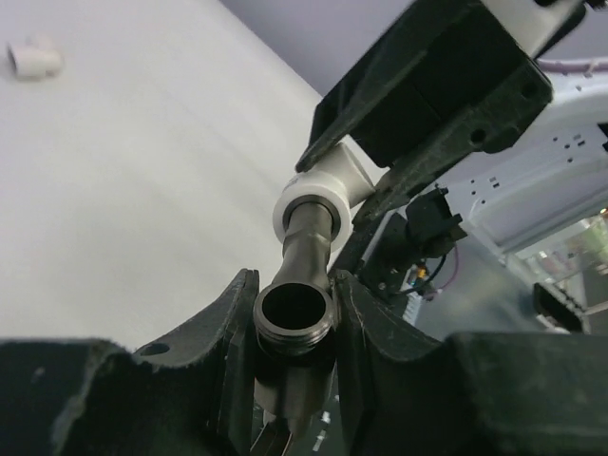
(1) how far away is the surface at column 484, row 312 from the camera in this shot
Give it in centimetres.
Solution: The depth at the surface at column 484, row 312 is 71.3 cm.
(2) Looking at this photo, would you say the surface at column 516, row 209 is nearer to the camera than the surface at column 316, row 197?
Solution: No.
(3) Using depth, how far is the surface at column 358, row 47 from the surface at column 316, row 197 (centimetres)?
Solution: The Euclidean distance from the surface at column 358, row 47 to the surface at column 316, row 197 measures 70.1 cm.
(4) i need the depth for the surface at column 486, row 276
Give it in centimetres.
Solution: Along the camera's viewing axis, the surface at column 486, row 276 is 78.3 cm out.
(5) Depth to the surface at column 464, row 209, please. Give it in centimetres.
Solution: From the viewpoint of this photo, the surface at column 464, row 209 is 51.6 cm away.
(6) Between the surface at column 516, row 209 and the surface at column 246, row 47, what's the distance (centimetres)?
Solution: The surface at column 516, row 209 and the surface at column 246, row 47 are 67.1 cm apart.
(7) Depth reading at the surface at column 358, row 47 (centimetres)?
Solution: The surface at column 358, row 47 appears at a camera distance of 76.7 cm.
